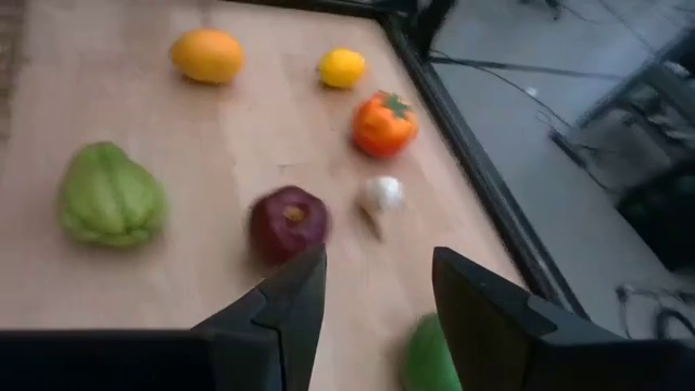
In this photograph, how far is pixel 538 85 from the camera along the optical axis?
2.634 metres

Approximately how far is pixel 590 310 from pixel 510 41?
2.277 m

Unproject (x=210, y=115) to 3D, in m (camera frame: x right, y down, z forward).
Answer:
(-0.162, -0.094, 0.402)

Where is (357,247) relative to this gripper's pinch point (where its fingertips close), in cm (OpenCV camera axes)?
(-0.3, 3.4, 26.1)

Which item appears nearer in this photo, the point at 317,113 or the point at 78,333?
the point at 78,333

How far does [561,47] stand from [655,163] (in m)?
1.440

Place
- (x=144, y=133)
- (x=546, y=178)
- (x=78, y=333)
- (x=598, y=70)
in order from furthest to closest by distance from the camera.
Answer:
1. (x=598, y=70)
2. (x=546, y=178)
3. (x=144, y=133)
4. (x=78, y=333)

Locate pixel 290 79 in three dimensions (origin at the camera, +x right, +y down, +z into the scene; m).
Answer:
(-0.083, -0.161, 0.480)

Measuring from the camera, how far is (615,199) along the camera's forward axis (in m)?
2.113

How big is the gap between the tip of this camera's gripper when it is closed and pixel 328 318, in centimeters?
23.1

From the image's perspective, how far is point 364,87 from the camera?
522 millimetres

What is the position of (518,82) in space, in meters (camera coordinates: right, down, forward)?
(1.228, -0.844, 2.558)

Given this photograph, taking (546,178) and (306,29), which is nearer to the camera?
(306,29)

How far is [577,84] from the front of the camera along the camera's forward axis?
2.866m

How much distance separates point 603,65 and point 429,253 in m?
3.884

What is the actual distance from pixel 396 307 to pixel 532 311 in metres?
0.295

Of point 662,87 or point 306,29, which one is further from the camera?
point 662,87

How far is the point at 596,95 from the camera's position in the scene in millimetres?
2868

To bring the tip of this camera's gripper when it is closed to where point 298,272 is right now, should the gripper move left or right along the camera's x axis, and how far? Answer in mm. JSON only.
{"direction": "left", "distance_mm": 23}

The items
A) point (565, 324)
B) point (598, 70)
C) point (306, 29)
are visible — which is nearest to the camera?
point (565, 324)

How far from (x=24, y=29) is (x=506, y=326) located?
0.546 m

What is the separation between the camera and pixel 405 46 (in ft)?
1.954

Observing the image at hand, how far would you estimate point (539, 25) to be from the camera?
3.318 m

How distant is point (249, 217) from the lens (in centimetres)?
28.2

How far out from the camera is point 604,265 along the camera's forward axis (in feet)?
5.775

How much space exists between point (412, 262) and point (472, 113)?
1982mm

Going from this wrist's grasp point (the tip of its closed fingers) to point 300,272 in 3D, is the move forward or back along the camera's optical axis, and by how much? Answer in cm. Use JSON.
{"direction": "back", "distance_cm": 2.6}
